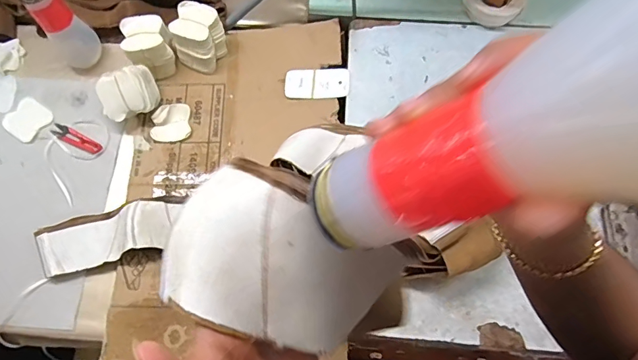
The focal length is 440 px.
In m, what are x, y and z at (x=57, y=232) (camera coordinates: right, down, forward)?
(-0.388, 0.077, 0.630)

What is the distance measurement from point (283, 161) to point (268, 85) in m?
0.247

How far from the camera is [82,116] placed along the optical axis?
0.707 meters

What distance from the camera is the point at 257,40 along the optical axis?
0.748 m

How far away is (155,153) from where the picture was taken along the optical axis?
2.248 ft

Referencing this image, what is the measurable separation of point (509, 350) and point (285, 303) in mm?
476

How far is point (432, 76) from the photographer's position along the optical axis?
71.0 centimetres

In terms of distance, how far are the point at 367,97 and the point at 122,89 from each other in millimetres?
381

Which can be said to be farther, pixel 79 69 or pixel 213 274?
pixel 79 69

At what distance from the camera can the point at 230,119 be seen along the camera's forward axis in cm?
70.7

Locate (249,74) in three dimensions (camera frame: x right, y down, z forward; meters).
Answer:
(-0.118, -0.178, 0.729)

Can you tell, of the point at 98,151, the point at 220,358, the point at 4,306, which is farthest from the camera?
the point at 98,151

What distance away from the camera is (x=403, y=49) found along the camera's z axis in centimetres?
72.3

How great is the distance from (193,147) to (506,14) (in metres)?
0.549

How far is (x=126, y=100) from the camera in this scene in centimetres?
66.2

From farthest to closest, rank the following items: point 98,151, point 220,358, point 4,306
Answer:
point 98,151 → point 4,306 → point 220,358

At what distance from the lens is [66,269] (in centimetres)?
61.2

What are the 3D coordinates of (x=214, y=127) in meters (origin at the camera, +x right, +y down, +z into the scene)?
(-0.171, -0.085, 0.703)

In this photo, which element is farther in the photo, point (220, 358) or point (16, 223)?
point (16, 223)

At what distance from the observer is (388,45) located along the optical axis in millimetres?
725

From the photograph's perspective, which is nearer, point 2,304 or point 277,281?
point 277,281

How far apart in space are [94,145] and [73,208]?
0.107 m

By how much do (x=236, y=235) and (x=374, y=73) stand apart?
21.45 inches
